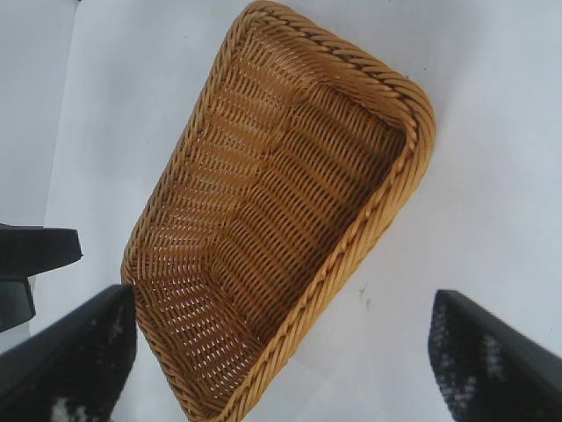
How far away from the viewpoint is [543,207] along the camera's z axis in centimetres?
26.2

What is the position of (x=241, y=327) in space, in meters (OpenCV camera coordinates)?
(-0.033, 0.104, 0.386)

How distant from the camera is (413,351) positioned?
1.000 ft

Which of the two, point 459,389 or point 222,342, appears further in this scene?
point 222,342

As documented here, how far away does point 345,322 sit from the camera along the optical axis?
340 millimetres

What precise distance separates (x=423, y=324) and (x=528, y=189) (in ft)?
0.354

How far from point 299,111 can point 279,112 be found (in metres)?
0.018

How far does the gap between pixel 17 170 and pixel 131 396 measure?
13.65 inches

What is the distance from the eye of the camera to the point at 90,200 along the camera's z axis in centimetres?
59.2

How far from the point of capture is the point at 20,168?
63.3 centimetres

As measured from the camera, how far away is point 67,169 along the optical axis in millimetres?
639

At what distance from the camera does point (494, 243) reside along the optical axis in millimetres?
275

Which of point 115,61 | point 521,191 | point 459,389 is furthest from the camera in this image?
point 115,61

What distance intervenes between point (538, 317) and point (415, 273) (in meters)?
0.075

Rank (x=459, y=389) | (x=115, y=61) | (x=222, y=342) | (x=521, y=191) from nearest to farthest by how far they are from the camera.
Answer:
(x=459, y=389) → (x=521, y=191) → (x=222, y=342) → (x=115, y=61)

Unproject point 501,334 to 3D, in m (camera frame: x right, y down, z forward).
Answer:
(0.046, 0.027, 0.094)

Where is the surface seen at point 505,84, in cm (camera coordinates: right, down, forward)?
(13.9, -7.4, 27.8)

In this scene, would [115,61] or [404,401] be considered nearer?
[404,401]

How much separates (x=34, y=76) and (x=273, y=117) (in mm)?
423

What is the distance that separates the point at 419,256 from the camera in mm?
305

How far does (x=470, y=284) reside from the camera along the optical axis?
11.16 inches

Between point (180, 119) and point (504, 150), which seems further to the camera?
point (180, 119)

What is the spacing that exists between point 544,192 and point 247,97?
21.7 centimetres
